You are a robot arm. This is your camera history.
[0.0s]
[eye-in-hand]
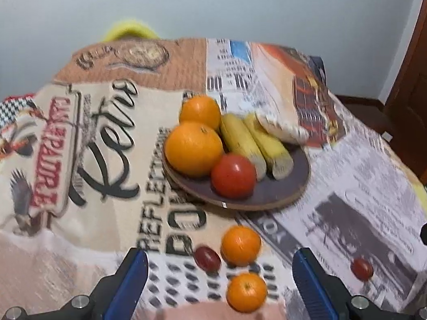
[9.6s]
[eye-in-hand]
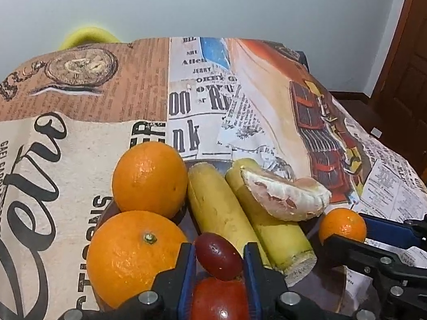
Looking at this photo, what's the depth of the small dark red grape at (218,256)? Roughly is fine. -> Around 122 millimetres
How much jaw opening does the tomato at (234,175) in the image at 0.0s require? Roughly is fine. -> Around 50 millimetres
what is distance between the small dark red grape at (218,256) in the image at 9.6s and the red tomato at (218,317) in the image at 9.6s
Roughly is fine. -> Around 33 millimetres
